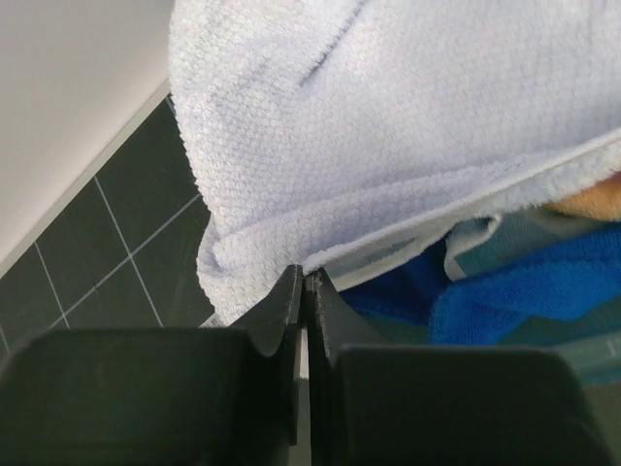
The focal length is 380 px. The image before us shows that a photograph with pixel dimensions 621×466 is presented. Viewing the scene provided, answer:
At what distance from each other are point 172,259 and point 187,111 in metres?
0.17

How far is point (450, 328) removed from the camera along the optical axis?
157 mm

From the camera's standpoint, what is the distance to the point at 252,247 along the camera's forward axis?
0.15 meters

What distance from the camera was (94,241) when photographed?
0.34 m

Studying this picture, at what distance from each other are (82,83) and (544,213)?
0.31 metres

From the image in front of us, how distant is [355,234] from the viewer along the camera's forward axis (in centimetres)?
14.8

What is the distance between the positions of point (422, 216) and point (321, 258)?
0.131ft

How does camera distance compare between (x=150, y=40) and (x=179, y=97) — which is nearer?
(x=179, y=97)

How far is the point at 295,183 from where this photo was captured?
0.516 ft

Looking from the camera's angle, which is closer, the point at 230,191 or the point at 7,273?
the point at 230,191

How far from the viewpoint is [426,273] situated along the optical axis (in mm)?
170

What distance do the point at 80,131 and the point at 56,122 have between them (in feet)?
0.07

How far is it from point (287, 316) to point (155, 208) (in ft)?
0.82

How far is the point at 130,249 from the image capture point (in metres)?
0.32

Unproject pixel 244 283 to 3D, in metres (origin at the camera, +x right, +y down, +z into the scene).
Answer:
(-0.028, 0.021, 0.155)

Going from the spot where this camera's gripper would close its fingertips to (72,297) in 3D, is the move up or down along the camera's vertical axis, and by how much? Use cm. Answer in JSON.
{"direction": "down", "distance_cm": 4.3}

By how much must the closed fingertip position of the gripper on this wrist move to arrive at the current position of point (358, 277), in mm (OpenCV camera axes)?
(22, 0, 7)

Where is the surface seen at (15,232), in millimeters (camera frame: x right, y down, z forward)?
(-298, 0, 377)

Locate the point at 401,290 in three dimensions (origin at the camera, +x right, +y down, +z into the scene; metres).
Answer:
(0.041, 0.027, 0.174)

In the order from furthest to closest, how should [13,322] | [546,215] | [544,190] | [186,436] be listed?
[13,322] > [546,215] > [544,190] > [186,436]

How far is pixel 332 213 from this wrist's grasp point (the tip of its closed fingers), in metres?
0.03

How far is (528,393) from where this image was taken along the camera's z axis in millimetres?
31

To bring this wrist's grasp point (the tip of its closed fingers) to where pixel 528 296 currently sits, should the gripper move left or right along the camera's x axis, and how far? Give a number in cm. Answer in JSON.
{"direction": "right", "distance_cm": 9.0}

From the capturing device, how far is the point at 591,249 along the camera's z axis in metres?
0.14

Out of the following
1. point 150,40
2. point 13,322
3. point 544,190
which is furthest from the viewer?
point 13,322

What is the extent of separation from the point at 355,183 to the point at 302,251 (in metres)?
0.04

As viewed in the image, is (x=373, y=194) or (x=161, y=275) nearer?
(x=373, y=194)
